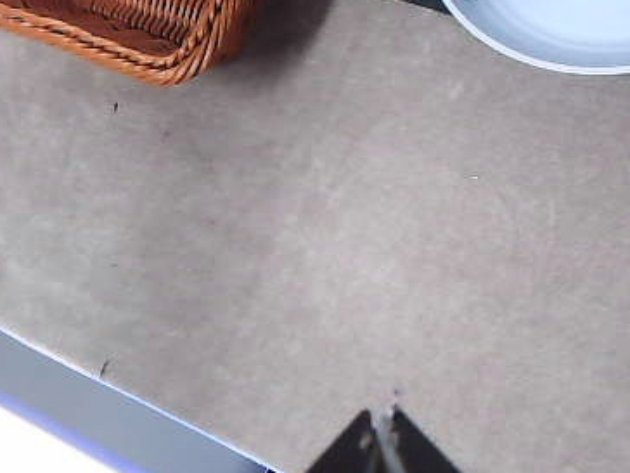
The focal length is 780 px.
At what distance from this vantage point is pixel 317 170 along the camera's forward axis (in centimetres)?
42.3

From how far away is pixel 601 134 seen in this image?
1.185ft

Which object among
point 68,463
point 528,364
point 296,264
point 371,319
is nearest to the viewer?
point 528,364

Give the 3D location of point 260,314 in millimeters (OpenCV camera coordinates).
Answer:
(-29, 42, 420)

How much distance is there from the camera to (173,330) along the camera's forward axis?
0.44m

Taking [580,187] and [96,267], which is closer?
[580,187]

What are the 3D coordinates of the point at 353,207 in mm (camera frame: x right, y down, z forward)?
(20, -15, 409)

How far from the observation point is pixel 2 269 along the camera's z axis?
507mm

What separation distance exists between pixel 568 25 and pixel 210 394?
26.3 centimetres

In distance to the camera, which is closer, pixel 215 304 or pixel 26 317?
pixel 215 304

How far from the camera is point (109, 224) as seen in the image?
0.48 m

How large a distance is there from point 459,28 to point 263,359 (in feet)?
0.66

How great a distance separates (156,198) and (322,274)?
0.12 m

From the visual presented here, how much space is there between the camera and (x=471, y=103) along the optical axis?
393 mm

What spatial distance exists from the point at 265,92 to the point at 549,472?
0.25m

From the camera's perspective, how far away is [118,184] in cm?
48.1

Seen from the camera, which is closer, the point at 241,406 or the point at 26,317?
the point at 241,406

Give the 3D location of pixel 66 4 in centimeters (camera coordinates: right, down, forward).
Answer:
(-15.0, -14.1, 50.2)

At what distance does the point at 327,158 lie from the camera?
1.384 ft

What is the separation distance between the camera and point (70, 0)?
507mm

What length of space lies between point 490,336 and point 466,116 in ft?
0.37

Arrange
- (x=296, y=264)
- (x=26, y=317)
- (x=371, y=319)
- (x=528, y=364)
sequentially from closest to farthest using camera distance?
1. (x=528, y=364)
2. (x=371, y=319)
3. (x=296, y=264)
4. (x=26, y=317)

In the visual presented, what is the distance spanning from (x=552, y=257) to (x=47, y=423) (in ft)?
1.01
